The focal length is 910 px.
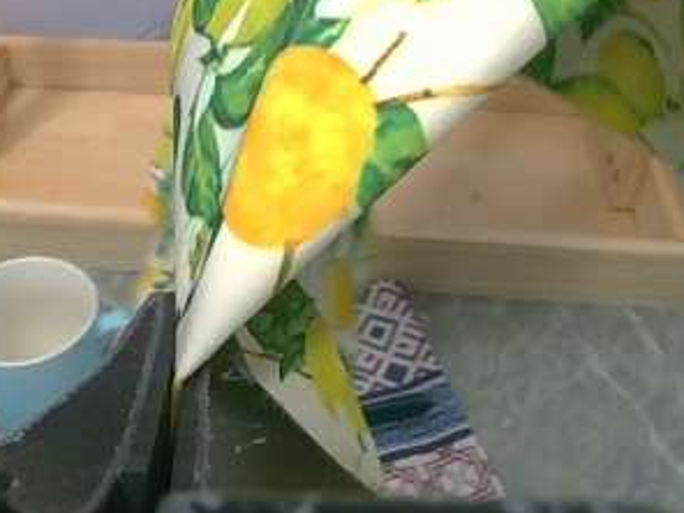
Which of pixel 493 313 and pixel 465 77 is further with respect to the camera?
pixel 493 313

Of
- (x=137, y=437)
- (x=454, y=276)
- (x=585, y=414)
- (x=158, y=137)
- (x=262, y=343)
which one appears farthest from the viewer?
(x=158, y=137)

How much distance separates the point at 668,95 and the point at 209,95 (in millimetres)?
93

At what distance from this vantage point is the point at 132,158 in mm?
743

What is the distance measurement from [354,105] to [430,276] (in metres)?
0.551

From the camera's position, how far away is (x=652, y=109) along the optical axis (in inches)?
7.34

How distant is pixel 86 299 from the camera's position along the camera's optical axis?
509 mm

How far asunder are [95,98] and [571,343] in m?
0.458

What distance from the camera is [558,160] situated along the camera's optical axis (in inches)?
30.43

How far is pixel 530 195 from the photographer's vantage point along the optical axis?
0.740 m

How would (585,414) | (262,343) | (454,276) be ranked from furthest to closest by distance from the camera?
(454,276) > (585,414) > (262,343)

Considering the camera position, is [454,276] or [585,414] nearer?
[585,414]

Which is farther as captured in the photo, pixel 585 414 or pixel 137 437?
pixel 585 414

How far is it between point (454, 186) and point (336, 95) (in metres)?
0.641

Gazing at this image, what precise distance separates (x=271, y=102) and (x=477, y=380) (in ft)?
1.704

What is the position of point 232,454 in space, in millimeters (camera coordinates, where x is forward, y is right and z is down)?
(83, -10, 18)

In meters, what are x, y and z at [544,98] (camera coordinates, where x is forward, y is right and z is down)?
(0.806, 0.173, -0.138)

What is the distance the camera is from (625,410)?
605 millimetres

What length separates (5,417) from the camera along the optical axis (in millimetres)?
509

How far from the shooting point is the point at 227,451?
3.30 inches

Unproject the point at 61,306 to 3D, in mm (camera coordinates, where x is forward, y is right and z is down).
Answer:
(529, -168, 30)

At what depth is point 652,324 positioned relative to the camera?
0.658m

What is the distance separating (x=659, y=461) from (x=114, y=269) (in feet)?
1.261
